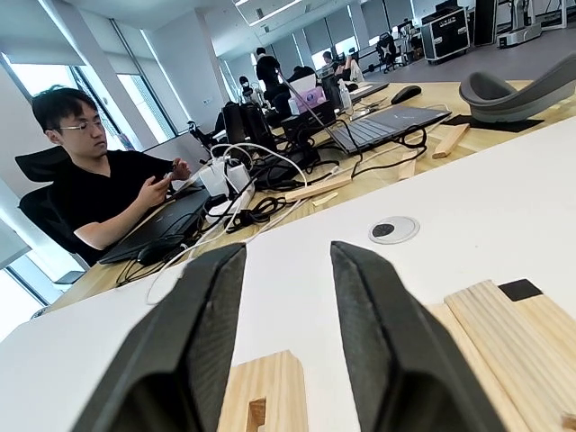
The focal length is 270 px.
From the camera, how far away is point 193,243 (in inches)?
22.80

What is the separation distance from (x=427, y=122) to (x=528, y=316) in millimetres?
570

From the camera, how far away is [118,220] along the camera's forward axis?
899mm

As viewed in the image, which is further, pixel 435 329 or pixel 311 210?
pixel 311 210

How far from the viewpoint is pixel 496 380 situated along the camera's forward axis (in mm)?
148

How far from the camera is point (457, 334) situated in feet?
0.58

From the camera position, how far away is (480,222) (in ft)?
0.93

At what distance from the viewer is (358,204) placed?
42.1 centimetres

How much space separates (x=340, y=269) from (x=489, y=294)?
0.16 meters

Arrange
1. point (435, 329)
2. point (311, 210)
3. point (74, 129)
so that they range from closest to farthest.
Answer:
1. point (435, 329)
2. point (311, 210)
3. point (74, 129)

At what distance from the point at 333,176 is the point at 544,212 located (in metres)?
0.39

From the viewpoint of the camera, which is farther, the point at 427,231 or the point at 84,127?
the point at 84,127

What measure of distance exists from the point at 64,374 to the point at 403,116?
88.2cm

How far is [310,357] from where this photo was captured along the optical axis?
0.23 m

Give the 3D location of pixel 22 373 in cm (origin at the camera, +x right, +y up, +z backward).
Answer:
(-39.0, -20.9, -39.5)

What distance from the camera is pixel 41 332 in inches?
19.38

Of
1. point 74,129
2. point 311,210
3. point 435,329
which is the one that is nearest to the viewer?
point 435,329

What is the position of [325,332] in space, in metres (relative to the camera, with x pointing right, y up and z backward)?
(0.034, -0.090, -0.244)

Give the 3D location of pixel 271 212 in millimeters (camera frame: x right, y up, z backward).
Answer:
(-32, 37, -545)

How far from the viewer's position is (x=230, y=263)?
0.268 feet

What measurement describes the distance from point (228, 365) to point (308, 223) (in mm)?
364

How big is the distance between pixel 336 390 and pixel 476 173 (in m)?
0.33

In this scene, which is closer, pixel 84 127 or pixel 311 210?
pixel 311 210
